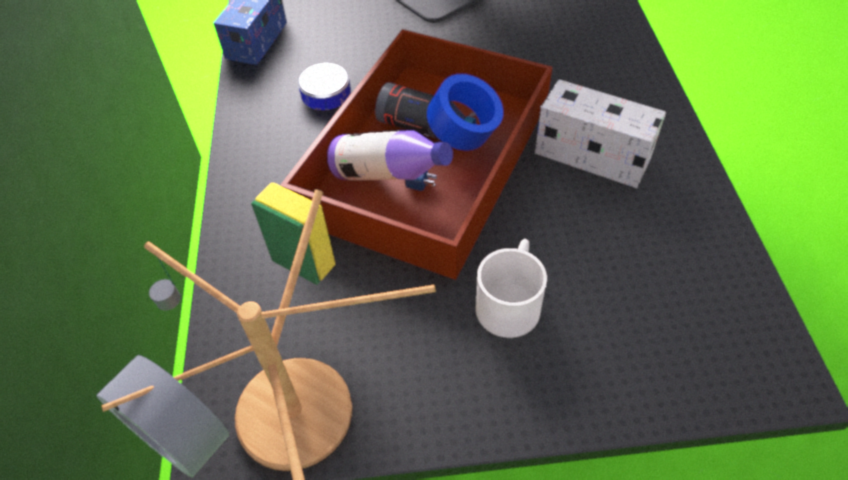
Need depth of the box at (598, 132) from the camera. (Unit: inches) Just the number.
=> 37.8
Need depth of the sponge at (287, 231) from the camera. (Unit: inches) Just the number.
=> 29.6
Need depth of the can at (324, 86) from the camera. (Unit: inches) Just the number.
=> 43.7
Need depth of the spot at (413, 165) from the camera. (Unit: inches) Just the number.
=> 35.5
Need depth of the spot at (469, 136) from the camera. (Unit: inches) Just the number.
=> 38.3
